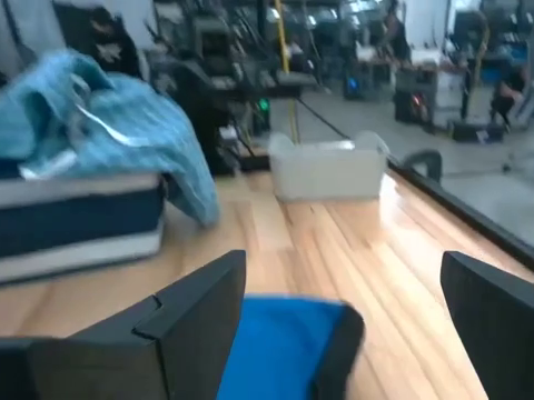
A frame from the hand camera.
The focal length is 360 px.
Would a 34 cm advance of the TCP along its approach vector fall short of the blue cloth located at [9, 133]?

No.

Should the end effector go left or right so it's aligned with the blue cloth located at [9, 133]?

left

